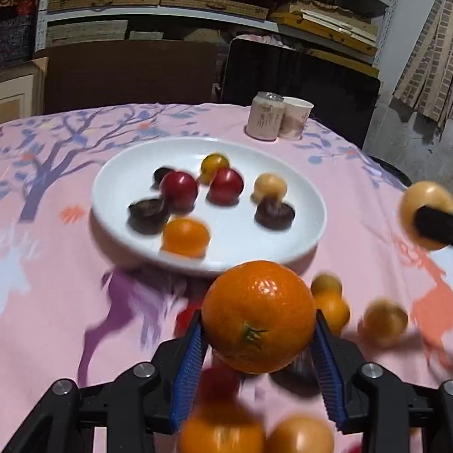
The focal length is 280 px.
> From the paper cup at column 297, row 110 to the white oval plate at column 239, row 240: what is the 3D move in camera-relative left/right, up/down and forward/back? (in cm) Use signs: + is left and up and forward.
[+10.0, -26.9, -23.6]
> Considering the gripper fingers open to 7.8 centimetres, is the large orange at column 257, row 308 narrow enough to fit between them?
Yep.
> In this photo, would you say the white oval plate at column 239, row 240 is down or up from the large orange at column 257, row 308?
up
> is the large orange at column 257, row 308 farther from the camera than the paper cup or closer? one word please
closer
